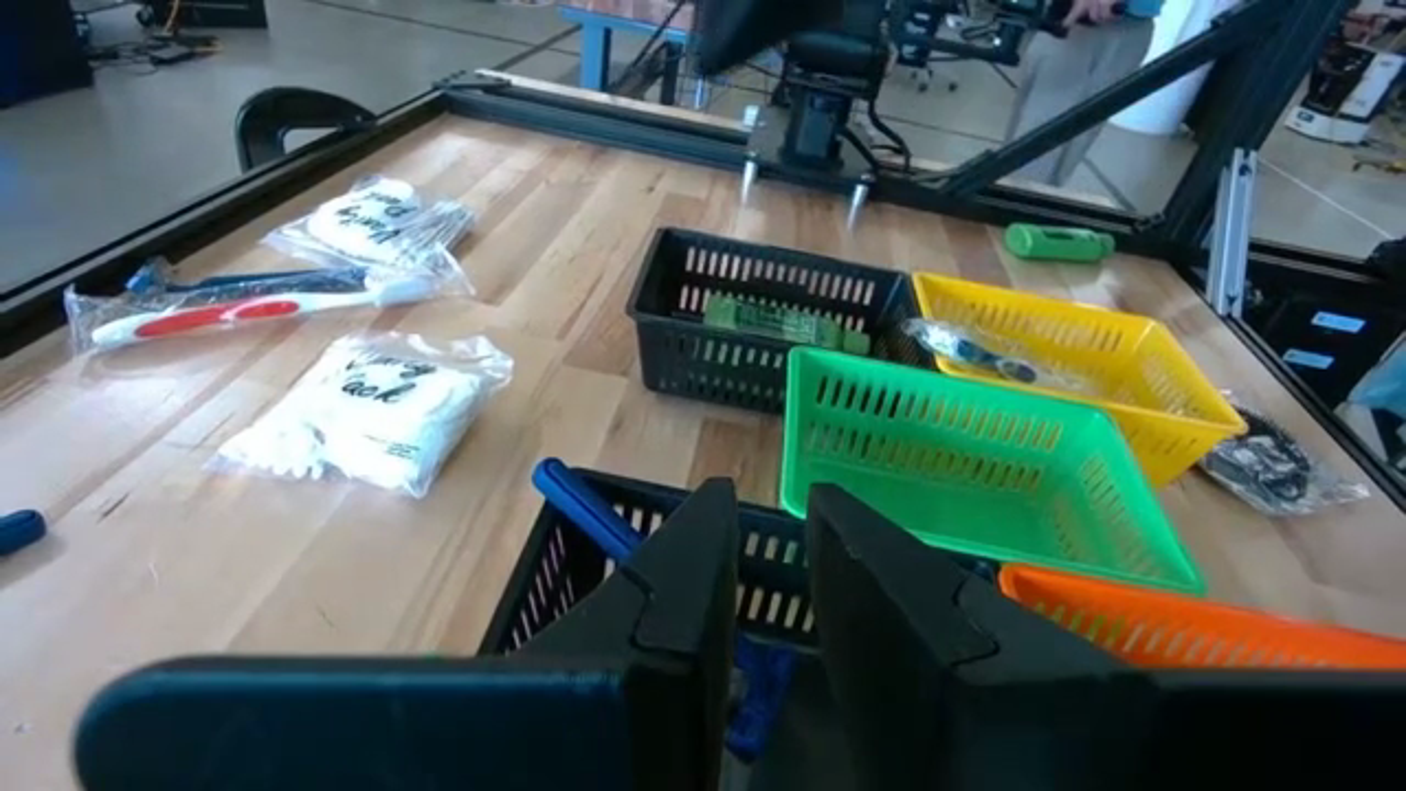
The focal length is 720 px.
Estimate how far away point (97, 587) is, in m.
0.24
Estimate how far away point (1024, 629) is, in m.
0.06
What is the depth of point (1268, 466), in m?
0.39
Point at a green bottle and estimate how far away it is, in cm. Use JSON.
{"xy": [1042, 242], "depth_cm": 61.1}
